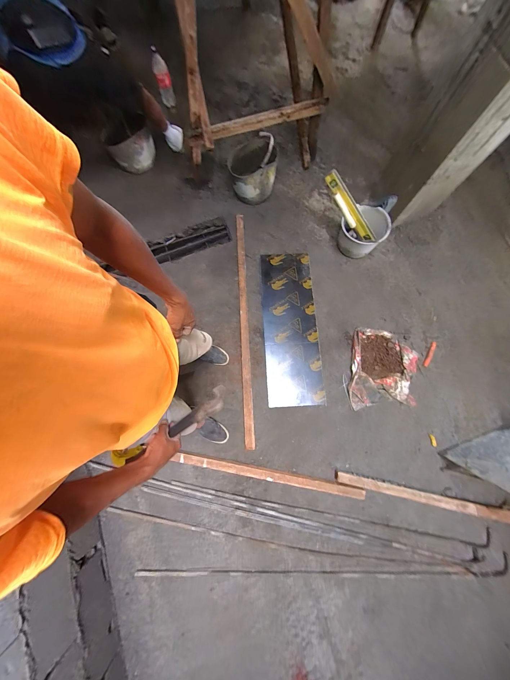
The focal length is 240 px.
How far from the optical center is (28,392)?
0.584 ft

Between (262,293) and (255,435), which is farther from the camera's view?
(262,293)

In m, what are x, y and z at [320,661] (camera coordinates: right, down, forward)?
(0.290, 1.416, 1.037)

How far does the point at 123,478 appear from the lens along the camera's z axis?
0.471m

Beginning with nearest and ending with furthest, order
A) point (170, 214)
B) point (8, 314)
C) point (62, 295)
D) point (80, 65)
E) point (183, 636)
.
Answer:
point (8, 314) < point (62, 295) < point (80, 65) < point (183, 636) < point (170, 214)

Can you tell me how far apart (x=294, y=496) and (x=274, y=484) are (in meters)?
0.114

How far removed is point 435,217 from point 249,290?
131.7 cm

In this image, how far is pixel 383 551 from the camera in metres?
1.141

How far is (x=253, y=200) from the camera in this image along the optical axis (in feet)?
5.177

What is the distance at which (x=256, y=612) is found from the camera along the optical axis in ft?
3.669

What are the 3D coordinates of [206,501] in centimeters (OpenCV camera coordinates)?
(-24.9, 82.5, 120.1)

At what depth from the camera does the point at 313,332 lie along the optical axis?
1405 mm

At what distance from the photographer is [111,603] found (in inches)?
43.58

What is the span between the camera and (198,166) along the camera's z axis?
1.602 meters

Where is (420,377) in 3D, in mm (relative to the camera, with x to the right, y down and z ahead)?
(939, 212, 1336)

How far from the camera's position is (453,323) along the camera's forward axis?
140.3 cm

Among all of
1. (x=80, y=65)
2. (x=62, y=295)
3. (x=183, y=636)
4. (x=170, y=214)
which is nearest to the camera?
(x=62, y=295)

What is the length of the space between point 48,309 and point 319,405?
51.01 inches

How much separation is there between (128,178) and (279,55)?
1.533 meters

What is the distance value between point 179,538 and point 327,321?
1406 mm

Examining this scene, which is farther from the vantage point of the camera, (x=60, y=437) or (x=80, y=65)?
(x=80, y=65)

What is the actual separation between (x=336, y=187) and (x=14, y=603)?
7.017 feet

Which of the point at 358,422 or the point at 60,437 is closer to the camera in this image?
the point at 60,437
